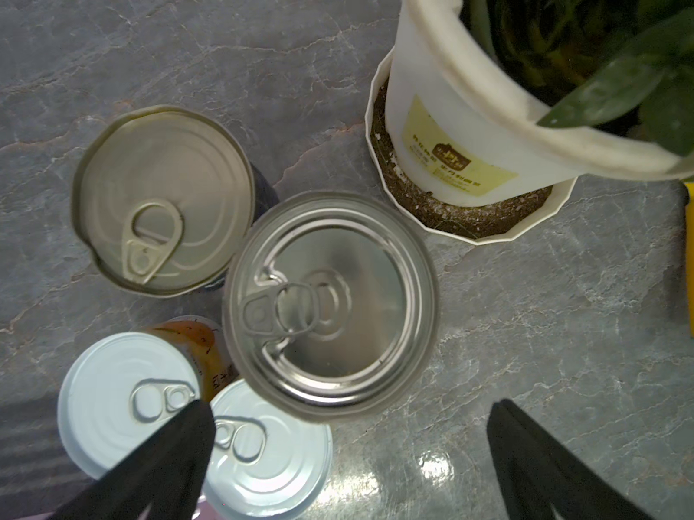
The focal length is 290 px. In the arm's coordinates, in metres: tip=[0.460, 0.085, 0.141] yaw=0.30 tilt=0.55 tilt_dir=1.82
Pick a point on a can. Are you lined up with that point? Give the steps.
Can: pixel (171, 193)
Spot straight below the gripper: (347, 398)
Offset right in the image ≈ -0.073 m
Offset up in the image ≈ 0.075 m
Image right, in the arm's axes = (cos(yaw), sin(yaw)) = (cos(0.30), sin(0.30)) = (0.955, 0.296)
Image up, in the arm's axes = (-sin(yaw), cos(yaw)) = (-0.296, 0.955)
Move = offset right × image right + offset up × image up = -0.073 × (0.955, 0.296) + 0.075 × (-0.296, 0.955) = (-0.092, 0.050) m
Goal = tip + move = (0.460, 0.085) + (-0.092, 0.050) = (0.368, 0.135) m
Length of the move = √((-0.092)² + 0.050²) = 0.105 m
Lined up (within 0.02 m)? 0.105 ≥ 0.02, so no
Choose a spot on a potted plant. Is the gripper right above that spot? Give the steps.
Potted plant: pixel (656, 69)
Spot straight below the gripper: (347, 398)
Offset right in the image ≈ 0.076 m
Offset up in the image ≈ 0.093 m
Image right, in the arm's axes = (cos(yaw), sin(yaw)) = (cos(0.30), sin(0.30)) = (0.955, 0.296)
Image up, in the arm's axes = (-sin(yaw), cos(yaw)) = (-0.296, 0.955)
Move = offset right × image right + offset up × image up = 0.076 × (0.955, 0.296) + 0.093 × (-0.296, 0.955) = (0.045, 0.111) m
Goal = tip + move = (0.460, 0.085) + (0.045, 0.111) = (0.505, 0.196) m
Length of the move = √(0.045² + 0.111²) = 0.120 m
Lined up (within 0.02 m)? 0.120 ≥ 0.02, so no
